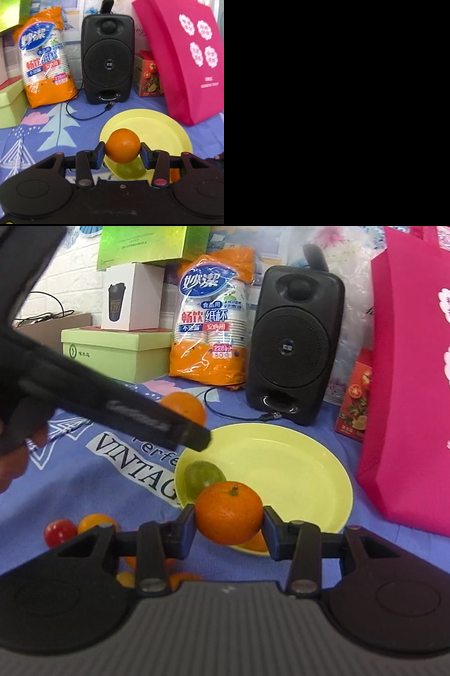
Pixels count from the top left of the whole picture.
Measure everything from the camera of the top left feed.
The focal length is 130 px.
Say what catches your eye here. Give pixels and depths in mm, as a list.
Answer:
- glossy yellow plate [152, 124]: 285 mm

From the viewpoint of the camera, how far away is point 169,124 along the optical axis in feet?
0.898

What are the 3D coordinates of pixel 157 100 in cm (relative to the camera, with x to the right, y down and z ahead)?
(13.6, -3.5, 36.4)

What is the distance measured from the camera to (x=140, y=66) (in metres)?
0.338

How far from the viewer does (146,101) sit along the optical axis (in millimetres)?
358

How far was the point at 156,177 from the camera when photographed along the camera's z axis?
64 millimetres

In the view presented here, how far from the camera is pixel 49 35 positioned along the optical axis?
0.258 metres

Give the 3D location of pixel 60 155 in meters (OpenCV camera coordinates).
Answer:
(-0.041, 0.033, 0.091)

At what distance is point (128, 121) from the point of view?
28.9 centimetres

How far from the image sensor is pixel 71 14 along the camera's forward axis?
0.924 ft

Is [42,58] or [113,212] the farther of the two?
[42,58]

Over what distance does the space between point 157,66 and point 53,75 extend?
26.7cm

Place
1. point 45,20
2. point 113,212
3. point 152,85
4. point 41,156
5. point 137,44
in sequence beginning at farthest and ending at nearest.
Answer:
point 137,44
point 152,85
point 45,20
point 41,156
point 113,212

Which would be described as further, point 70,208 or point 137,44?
point 137,44

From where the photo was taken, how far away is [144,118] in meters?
0.296

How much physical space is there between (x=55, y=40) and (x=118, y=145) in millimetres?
308

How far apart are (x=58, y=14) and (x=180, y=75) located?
36.3cm

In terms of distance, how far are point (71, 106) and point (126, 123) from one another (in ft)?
0.500
